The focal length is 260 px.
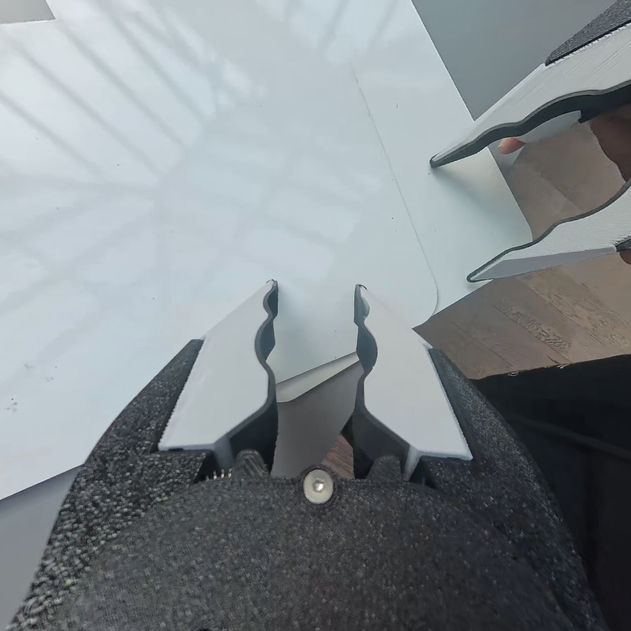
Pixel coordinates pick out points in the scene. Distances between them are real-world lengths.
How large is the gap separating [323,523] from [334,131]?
20.3cm

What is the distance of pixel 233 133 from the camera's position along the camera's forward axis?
0.161 metres

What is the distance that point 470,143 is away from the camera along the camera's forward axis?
16.0cm

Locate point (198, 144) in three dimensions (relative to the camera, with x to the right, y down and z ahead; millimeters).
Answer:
(-69, -101, 156)

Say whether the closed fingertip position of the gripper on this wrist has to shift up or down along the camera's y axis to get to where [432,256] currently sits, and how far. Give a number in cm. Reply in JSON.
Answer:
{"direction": "up", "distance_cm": 2.6}

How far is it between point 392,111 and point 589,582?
29.7 centimetres

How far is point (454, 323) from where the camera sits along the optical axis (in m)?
1.041

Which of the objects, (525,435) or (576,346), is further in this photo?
(576,346)

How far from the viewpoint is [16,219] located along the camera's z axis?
0.133 metres

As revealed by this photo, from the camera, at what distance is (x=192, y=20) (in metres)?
0.164

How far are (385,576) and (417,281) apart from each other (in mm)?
157

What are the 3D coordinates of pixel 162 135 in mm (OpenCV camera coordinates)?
(-88, -104, 152)

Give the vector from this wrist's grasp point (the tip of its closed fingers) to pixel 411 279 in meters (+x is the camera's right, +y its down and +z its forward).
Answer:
(0.063, -0.009, 0.020)

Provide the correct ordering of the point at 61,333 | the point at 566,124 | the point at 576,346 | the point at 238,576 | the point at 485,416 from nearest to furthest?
the point at 238,576 < the point at 485,416 < the point at 61,333 < the point at 566,124 < the point at 576,346

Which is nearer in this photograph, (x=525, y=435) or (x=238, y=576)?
(x=238, y=576)

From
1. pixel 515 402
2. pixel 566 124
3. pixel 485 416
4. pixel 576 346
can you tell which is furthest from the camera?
pixel 576 346

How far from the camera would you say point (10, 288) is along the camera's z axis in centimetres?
13.0

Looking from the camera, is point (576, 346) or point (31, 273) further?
point (576, 346)

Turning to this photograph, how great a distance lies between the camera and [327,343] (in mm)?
160

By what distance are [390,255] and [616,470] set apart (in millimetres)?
191

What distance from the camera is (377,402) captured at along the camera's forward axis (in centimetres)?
7.3

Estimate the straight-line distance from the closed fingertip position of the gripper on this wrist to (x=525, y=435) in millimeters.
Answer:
196

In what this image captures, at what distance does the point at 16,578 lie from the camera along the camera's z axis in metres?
0.120

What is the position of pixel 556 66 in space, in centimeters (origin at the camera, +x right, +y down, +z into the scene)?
(11.9, -12.4, 13.1)

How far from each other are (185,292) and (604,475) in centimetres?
27.9

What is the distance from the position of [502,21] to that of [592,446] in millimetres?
329

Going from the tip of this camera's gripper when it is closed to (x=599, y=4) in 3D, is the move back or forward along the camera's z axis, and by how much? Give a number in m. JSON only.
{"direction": "forward", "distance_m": 0.088}
